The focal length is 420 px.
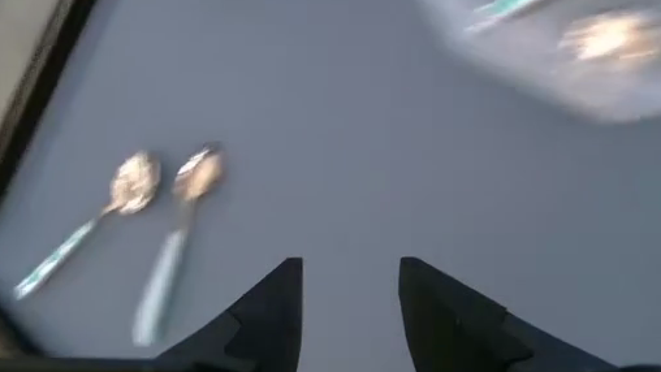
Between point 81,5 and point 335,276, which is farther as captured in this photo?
point 81,5

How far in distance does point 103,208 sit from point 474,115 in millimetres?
278

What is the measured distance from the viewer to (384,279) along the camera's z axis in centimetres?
25.2

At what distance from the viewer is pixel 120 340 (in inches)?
12.07

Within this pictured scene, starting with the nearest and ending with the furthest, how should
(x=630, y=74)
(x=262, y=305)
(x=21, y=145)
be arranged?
1. (x=262, y=305)
2. (x=630, y=74)
3. (x=21, y=145)

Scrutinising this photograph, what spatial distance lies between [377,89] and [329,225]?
90mm

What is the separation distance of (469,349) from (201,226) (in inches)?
9.95

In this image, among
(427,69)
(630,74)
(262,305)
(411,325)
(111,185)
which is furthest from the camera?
(111,185)

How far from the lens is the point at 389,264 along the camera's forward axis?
25.2cm

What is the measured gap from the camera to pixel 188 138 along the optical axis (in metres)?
0.304

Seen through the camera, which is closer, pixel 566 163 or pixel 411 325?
pixel 411 325

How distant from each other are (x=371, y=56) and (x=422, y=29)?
3.4 centimetres

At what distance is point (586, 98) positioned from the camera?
0.740 ft

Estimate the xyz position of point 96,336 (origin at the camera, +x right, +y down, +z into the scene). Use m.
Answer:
(-0.182, 0.117, 0.314)

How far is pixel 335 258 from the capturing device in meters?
0.262

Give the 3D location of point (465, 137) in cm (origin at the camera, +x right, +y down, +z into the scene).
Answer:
(7.7, -2.8, 24.6)

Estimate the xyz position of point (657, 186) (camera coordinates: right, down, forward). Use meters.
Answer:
(0.163, 0.001, 0.216)

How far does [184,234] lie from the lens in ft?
0.972

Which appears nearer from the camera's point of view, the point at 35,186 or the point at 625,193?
the point at 625,193

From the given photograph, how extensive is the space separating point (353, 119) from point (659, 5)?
0.542 feet

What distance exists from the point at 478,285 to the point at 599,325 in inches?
2.38

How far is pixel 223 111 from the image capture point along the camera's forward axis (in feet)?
0.974

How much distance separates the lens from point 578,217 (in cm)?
22.5
